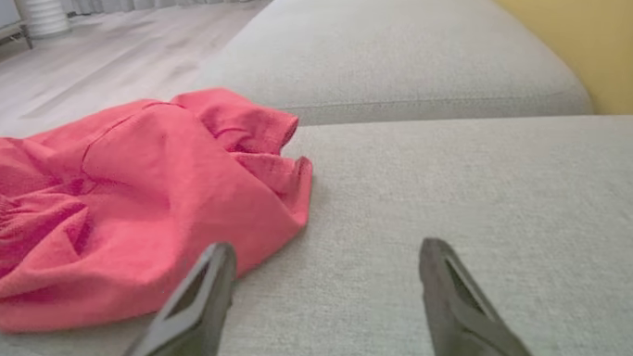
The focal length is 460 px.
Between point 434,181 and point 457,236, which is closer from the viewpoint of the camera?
point 457,236

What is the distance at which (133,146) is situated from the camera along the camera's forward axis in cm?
23.6

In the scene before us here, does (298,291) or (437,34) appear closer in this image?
(298,291)

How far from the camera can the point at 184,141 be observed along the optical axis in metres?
0.224

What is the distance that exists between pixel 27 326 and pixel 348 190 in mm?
182

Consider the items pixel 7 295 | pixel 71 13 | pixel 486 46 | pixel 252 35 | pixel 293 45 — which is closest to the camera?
pixel 7 295

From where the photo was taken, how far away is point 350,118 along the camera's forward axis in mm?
570

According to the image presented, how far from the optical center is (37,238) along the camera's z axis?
0.223 m

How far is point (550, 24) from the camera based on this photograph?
783 millimetres

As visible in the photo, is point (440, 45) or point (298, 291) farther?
point (440, 45)

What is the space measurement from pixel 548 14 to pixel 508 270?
0.733 meters

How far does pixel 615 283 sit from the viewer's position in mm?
200

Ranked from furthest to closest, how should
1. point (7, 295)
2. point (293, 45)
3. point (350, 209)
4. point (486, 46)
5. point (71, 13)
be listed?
point (71, 13) > point (293, 45) > point (486, 46) > point (350, 209) > point (7, 295)

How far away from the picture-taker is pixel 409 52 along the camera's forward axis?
2.050ft

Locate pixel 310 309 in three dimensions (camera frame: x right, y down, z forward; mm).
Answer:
(-3, 59, 199)

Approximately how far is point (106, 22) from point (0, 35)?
3.054 feet

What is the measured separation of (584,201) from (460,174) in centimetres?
7.2

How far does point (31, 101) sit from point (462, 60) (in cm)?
185.8

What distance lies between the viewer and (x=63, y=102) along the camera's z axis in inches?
71.25

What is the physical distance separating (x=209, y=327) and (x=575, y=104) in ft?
1.907

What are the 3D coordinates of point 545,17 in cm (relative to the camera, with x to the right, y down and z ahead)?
(39.5, -27.7, 80.3)

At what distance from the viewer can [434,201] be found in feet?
0.873

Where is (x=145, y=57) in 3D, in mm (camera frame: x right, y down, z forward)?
(-841, -594, 2312)
